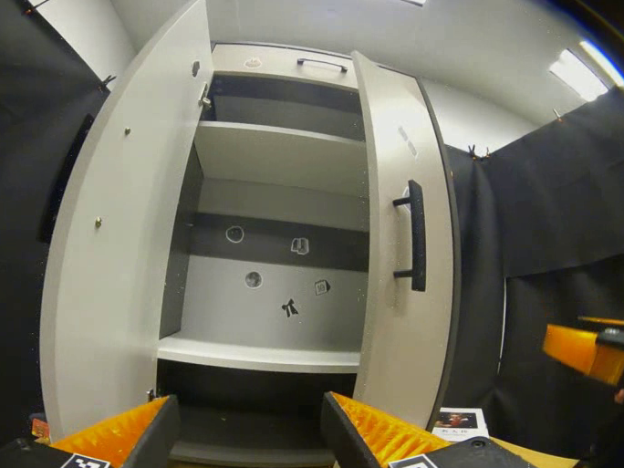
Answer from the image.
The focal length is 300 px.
Q1. Estimate the camera's range to the spot at pixel x=159, y=76.
A1. 9.5 in

Q2. Estimate the camera's range to the spot at pixel x=500, y=251.
A2. 38.0 in

Q3. Estimate the camera's range to the spot at pixel x=283, y=176.
A3. 27.6 in

Q4. Estimate the camera's range to the spot at pixel x=270, y=253.
A4. 27.1 in

Q5. Estimate the camera's range to the spot at pixel x=298, y=189.
A5. 29.2 in

